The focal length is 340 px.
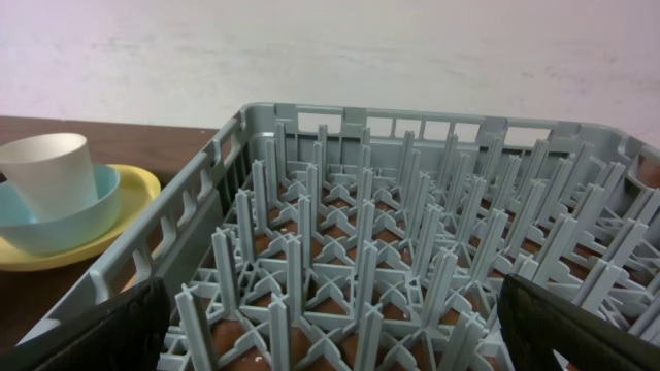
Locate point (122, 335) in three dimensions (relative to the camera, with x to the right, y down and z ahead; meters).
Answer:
(-0.047, 0.035, 0.075)

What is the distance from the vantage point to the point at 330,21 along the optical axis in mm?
522

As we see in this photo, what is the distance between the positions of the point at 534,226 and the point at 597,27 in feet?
1.17

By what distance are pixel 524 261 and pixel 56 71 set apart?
76.3 cm

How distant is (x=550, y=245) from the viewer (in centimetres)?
28.5

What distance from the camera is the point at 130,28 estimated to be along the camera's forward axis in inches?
21.51

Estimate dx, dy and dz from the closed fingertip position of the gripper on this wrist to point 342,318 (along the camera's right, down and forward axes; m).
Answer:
(0.013, 0.072, 0.170)

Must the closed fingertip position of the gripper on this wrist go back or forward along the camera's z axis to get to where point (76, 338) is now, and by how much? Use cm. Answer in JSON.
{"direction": "back", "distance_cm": 3.2}

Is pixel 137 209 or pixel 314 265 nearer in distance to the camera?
pixel 314 265

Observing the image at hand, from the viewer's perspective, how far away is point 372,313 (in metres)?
0.20

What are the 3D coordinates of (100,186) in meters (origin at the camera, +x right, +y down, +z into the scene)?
(-0.258, 0.002, 0.378)

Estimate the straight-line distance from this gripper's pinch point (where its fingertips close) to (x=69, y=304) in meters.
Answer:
0.15

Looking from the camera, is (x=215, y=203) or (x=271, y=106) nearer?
(x=215, y=203)

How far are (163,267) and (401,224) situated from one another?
251mm

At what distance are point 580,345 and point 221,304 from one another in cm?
25.6

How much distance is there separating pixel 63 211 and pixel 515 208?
502 mm

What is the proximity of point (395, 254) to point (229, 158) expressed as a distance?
21.1cm

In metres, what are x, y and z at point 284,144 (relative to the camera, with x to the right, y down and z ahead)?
(-0.058, -0.053, 0.453)

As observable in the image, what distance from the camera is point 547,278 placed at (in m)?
0.30

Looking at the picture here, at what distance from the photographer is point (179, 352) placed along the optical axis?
0.794 ft

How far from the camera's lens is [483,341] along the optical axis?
0.26 metres

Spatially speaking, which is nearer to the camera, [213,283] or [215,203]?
[213,283]

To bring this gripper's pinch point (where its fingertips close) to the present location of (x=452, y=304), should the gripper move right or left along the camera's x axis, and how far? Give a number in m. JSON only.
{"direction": "right", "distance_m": 0.108}

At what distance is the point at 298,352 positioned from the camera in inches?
9.74

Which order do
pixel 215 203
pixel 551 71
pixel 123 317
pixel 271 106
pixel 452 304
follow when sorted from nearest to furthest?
pixel 123 317 → pixel 452 304 → pixel 215 203 → pixel 271 106 → pixel 551 71

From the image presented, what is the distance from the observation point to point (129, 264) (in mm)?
228

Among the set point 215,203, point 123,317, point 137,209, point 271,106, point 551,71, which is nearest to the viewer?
point 123,317
